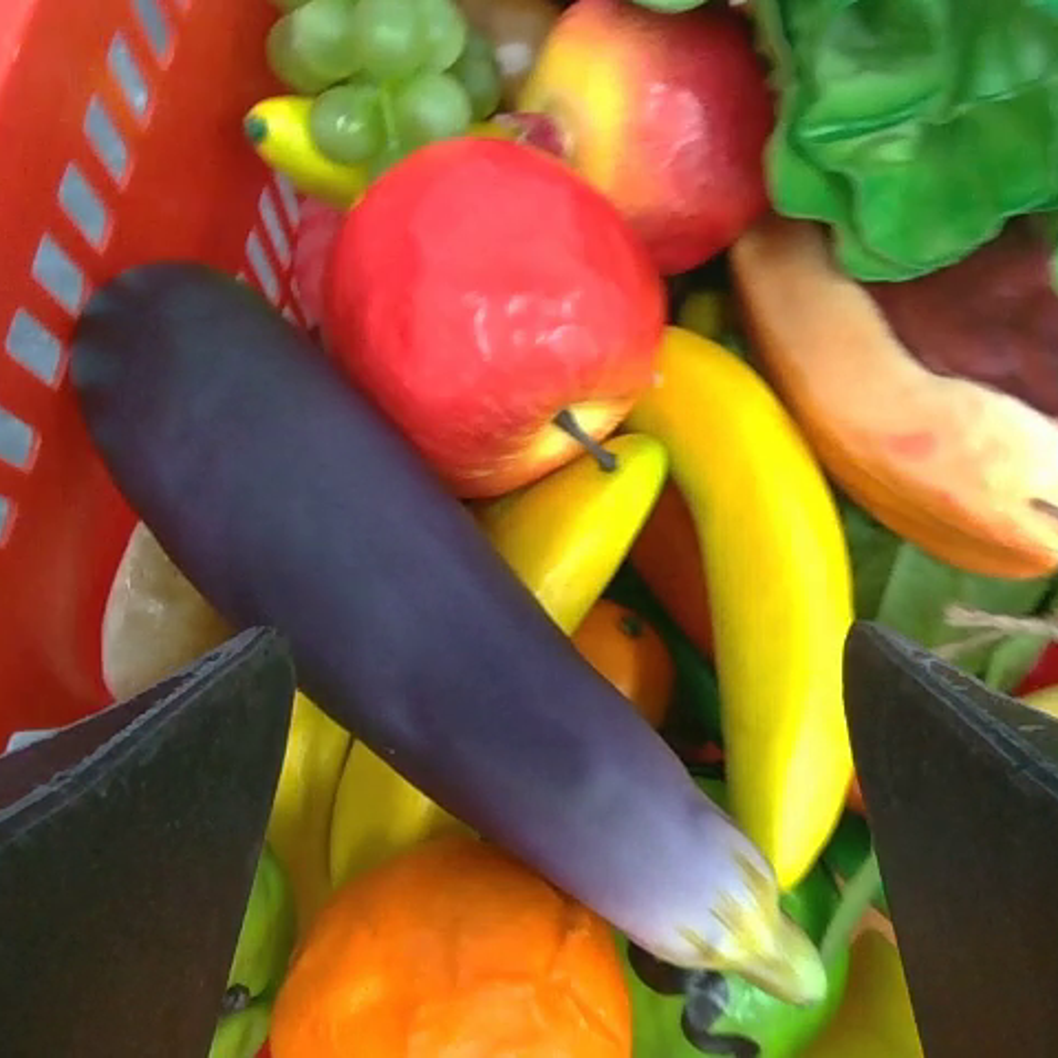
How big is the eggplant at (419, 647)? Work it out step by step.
Actual span ≈ 18.0 cm
Edges: (102, 290), (704, 967)
Span in pixels = sqrt((704 - 102)^2 + (967 - 290)^2) = 906 px
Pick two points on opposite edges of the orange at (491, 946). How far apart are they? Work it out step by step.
Actual span ≈ 6.1 cm
Edges: (300, 946), (616, 946)
Span in pixels = 616 - 300 = 316 px
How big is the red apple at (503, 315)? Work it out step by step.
Actual span ≈ 7.6 cm
Edges: (380, 176), (608, 433)
Span in pixels = sqrt((608 - 380)^2 + (433 - 176)^2) = 344 px
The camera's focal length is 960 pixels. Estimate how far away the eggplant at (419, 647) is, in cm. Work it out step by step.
Distance from the camera = focal length * actual span / span in pixels = 960 * 18.0 / 906 = 19.1 cm
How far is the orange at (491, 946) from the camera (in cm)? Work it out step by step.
Distance from the camera = focal length * actual span / span in pixels = 960 * 6.1 / 316 = 18.5 cm
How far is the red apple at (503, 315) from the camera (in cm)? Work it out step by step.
Distance from the camera = focal length * actual span / span in pixels = 960 * 7.6 / 344 = 21.2 cm
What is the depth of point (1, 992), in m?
0.074
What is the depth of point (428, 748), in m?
0.176
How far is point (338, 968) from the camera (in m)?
0.172
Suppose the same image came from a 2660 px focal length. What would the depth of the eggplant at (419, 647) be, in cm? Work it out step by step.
Distance from the camera = focal length * actual span / span in pixels = 2660 * 18.0 / 906 = 52.8 cm
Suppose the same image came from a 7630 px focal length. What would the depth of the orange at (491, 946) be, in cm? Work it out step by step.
Distance from the camera = focal length * actual span / span in pixels = 7630 * 6.1 / 316 = 147.3 cm
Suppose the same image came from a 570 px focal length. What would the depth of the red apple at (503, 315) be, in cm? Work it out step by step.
Distance from the camera = focal length * actual span / span in pixels = 570 * 7.6 / 344 = 12.6 cm
